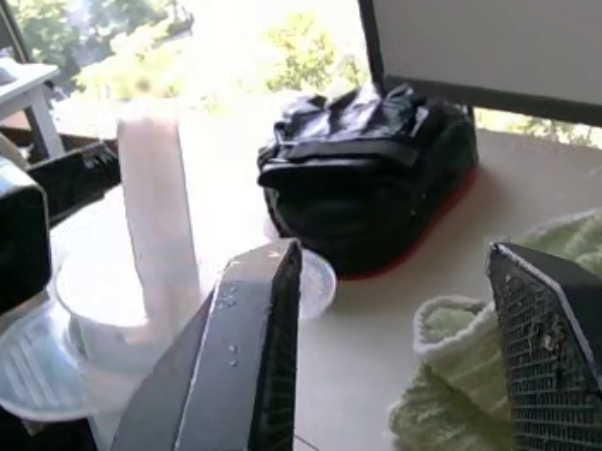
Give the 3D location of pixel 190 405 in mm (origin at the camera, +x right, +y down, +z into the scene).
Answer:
(-11, 17, 66)

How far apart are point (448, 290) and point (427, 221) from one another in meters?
0.09

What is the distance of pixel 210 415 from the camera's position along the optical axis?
0.213 ft

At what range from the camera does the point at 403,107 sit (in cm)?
63.5

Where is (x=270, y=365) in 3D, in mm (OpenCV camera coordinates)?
(-3, 14, 71)

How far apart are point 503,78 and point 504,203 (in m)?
0.22

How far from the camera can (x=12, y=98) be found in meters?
1.17

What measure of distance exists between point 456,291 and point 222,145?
0.39m

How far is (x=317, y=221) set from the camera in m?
0.55

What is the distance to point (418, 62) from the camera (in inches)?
32.26

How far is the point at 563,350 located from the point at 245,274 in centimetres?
3.8

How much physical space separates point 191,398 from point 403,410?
0.34 meters

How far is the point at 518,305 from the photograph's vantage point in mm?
93

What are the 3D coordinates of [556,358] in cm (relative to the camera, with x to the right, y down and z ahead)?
(2.9, 1.5, 7.7)

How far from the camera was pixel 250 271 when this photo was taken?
85 millimetres

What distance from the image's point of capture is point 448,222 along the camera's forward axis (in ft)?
1.89

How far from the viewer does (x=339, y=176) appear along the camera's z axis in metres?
0.56
